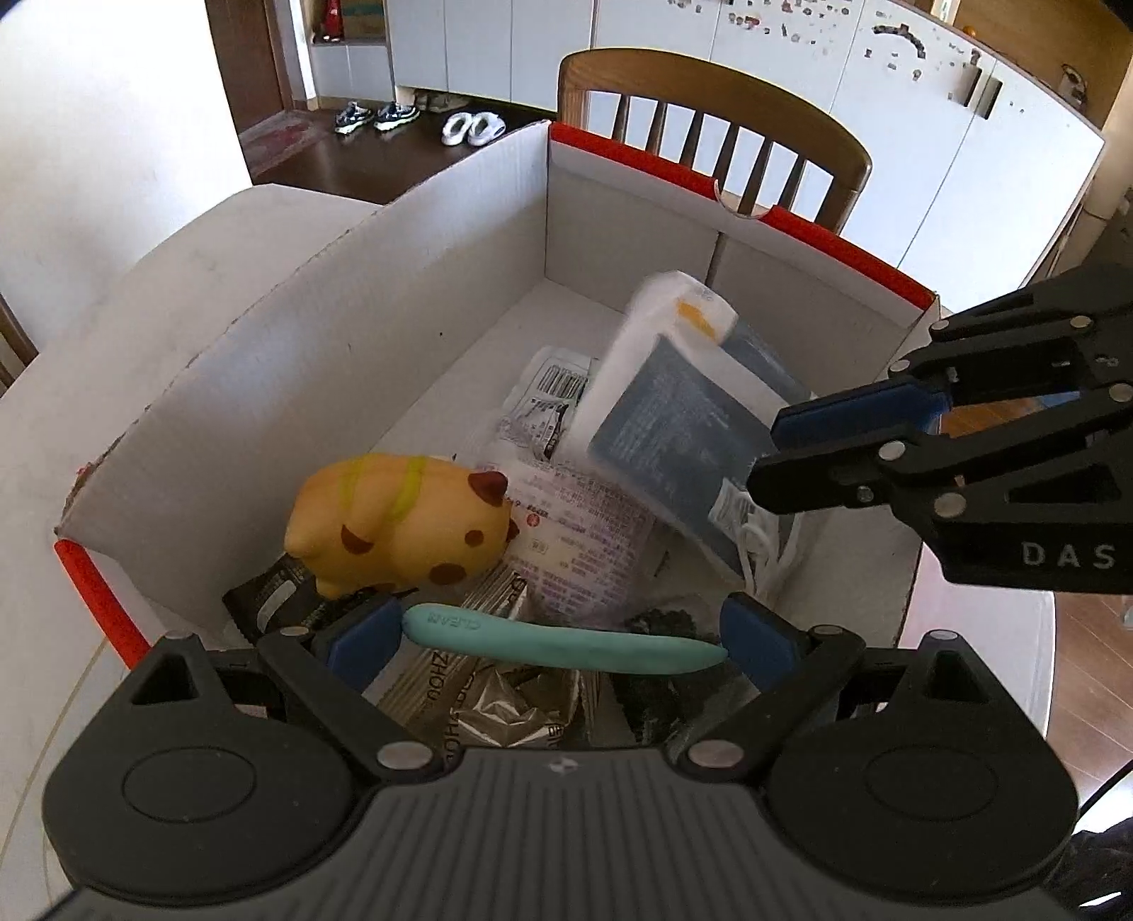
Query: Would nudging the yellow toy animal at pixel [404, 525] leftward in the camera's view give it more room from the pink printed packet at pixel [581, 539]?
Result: yes
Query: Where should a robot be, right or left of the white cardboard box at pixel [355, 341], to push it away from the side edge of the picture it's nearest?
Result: left
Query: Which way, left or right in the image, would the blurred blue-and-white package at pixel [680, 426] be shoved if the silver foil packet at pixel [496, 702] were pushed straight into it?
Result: right
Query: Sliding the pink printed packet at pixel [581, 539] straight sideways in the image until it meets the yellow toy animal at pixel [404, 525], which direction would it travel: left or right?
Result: left
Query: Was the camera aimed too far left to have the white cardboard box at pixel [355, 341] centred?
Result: no
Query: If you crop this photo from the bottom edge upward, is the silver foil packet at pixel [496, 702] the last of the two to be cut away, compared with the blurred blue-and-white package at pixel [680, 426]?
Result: no
